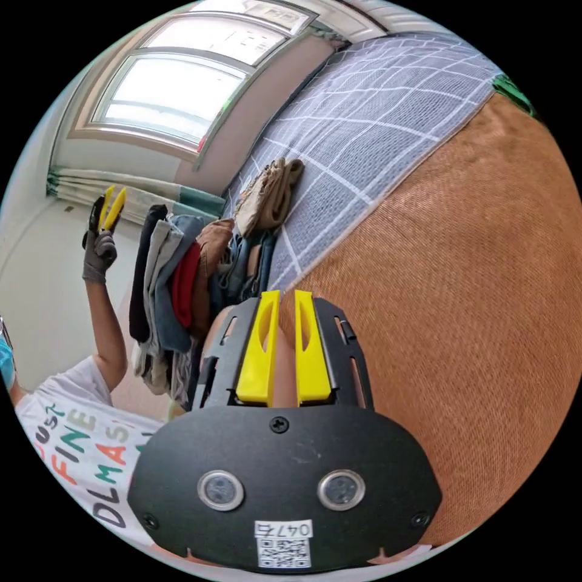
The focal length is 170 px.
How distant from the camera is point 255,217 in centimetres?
57.8

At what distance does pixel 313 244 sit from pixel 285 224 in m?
0.197

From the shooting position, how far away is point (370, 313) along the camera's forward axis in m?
0.285

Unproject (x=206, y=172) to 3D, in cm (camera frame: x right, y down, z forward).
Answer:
(-99.1, -142.4, 150.5)

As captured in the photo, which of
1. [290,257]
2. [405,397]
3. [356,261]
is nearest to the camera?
[405,397]

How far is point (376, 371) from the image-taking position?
0.824 ft

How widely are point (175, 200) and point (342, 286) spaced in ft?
6.777

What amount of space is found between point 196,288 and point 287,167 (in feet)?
1.808

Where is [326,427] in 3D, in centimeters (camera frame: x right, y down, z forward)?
(1.1, 4.2, 4.5)

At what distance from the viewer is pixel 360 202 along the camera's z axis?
1.125 ft

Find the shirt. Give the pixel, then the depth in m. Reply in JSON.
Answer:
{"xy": [270, 195], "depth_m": 0.550}

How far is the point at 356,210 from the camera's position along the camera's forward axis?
349mm

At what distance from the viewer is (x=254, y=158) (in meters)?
1.302

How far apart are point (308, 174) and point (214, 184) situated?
68.11 inches

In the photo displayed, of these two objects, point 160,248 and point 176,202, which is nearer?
point 160,248

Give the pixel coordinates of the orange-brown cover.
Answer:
[461, 290]

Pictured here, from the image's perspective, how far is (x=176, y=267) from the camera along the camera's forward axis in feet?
1.340

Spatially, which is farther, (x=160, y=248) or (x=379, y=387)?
(x=160, y=248)

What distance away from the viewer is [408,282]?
0.242m
